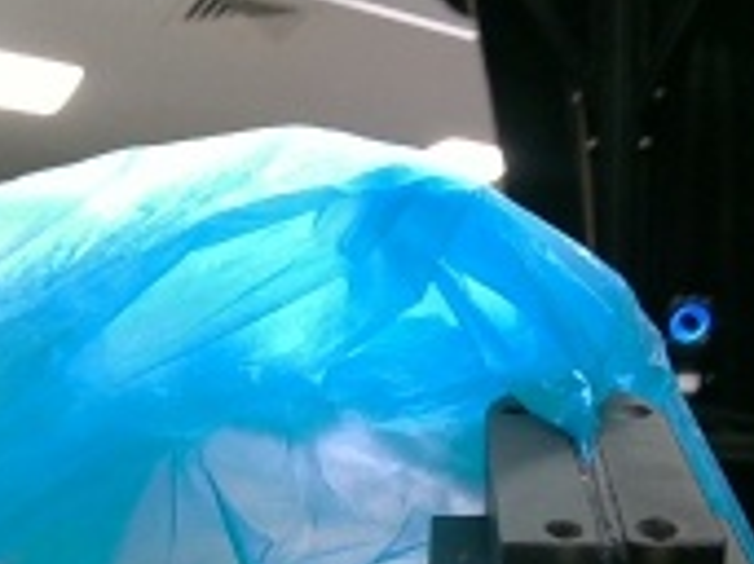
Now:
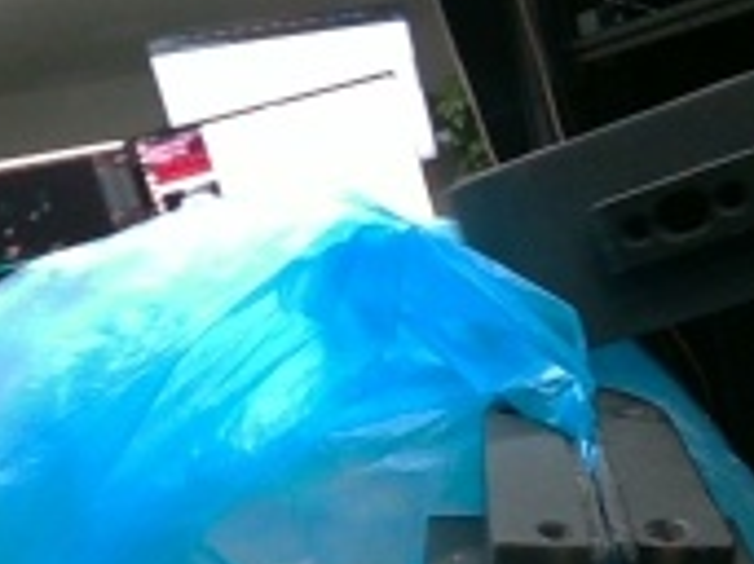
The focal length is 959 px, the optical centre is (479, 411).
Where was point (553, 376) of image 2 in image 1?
moved
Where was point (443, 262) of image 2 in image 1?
moved
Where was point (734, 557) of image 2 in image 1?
on the gripper
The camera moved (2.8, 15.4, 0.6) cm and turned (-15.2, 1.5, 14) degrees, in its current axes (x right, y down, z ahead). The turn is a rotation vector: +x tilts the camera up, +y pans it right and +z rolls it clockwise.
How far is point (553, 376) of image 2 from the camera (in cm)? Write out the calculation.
Same point in image 1: it moved, so can't triangulate
Depth by eye ≈ 10.9 cm
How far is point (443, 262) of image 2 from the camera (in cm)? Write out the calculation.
Same point in image 1: it moved, so can't triangulate
Depth by eye ≈ 12.1 cm
